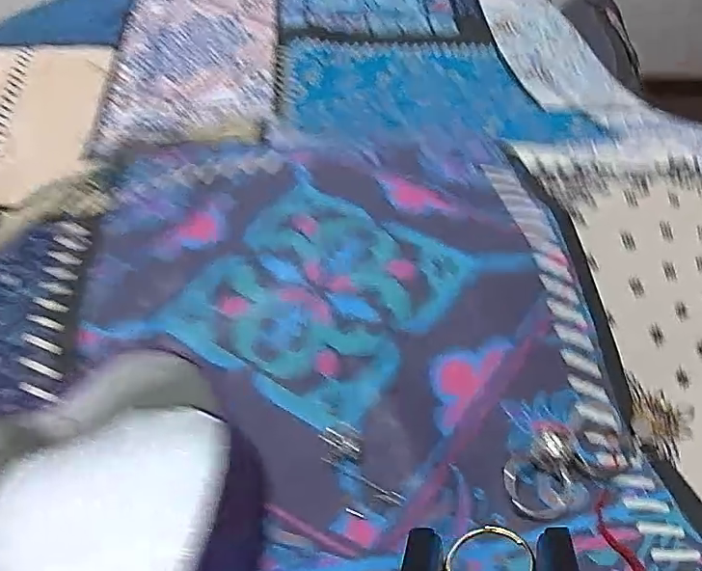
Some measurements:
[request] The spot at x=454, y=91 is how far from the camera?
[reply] about 20.2 in
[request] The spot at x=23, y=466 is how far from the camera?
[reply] about 6.1 in
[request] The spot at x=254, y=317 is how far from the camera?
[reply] about 8.2 in
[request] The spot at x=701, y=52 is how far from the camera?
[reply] about 64.0 in
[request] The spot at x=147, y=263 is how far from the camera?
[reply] about 9.1 in
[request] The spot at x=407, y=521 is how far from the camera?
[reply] about 6.2 in
